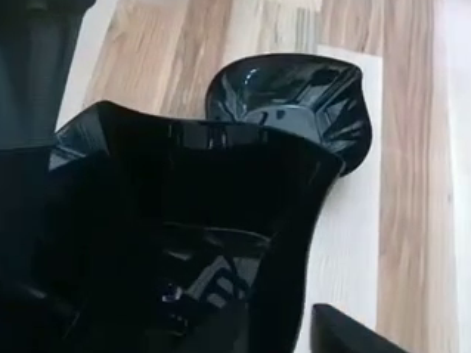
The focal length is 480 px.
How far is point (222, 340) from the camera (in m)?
0.084
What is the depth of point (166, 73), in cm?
28.9
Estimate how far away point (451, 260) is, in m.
0.262
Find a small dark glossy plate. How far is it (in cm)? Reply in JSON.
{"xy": [294, 92], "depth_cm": 26.7}
